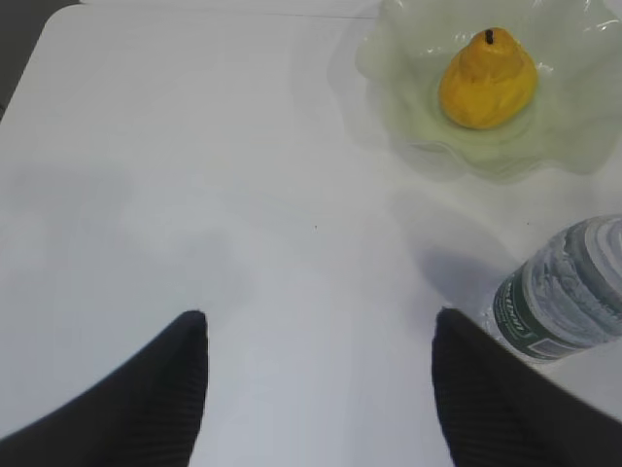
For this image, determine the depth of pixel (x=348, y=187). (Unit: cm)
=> Around 39 cm.
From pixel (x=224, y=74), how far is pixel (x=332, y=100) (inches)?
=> About 4 in apart.
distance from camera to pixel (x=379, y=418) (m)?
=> 0.32 m, roughly.
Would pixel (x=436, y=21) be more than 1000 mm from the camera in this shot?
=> No.
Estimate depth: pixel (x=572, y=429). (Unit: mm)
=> Roughly 70 mm from the viewpoint.
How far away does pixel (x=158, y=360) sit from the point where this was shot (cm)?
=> It's about 9 cm away.
